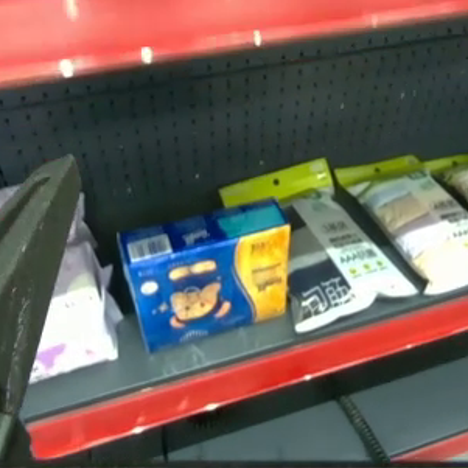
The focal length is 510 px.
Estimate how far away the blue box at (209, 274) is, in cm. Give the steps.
True span ≈ 15.9 cm
Edge pixels: (131, 293), (288, 257)
Span in pixels = √((288 - 131)² + (293 - 257)²) = 161 px
Distance = focal length · true span / span in pixels = 510 · 15.9 / 161 = 50.4 cm
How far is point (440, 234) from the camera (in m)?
0.632
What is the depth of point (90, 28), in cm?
24.2
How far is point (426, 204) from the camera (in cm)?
66.9
